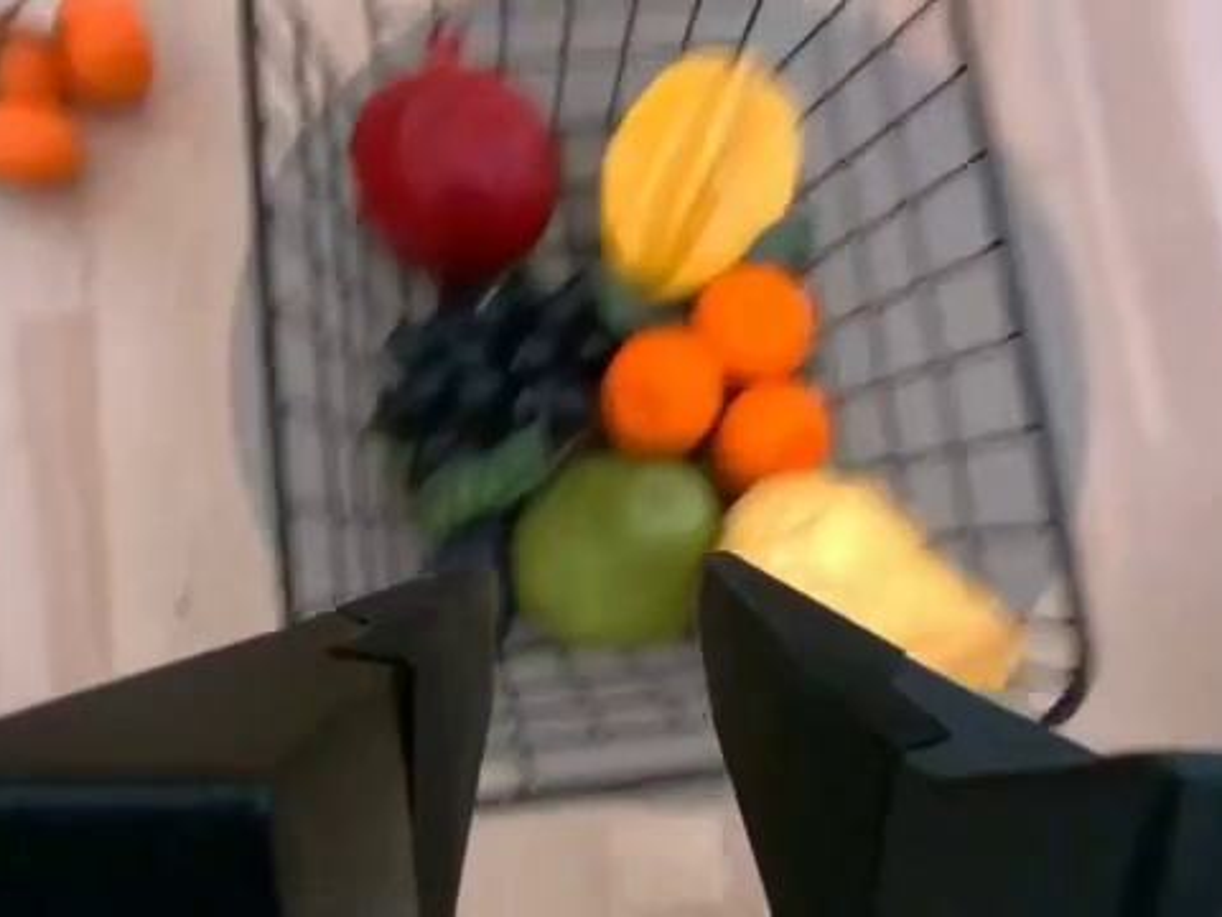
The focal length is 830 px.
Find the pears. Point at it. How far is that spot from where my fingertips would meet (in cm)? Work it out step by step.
Where the fingertips would meet: pixel (598, 602), depth ≈ 10.9 cm
Pears: pixel (614, 551), depth ≈ 28.8 cm
Forward = object depth − fingertip depth = 28.8 − 10.9 = 17.9 cm
Right of the fingertips ≈ 2.3 cm
Down from the fingertips ≈ 1.3 cm
Total distance = √(forward² + right² + down²) = √(17.9² + 2.3² + 1.3²) = 18.1 cm
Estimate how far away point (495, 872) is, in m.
0.331
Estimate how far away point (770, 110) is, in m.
0.318
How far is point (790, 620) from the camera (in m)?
0.085
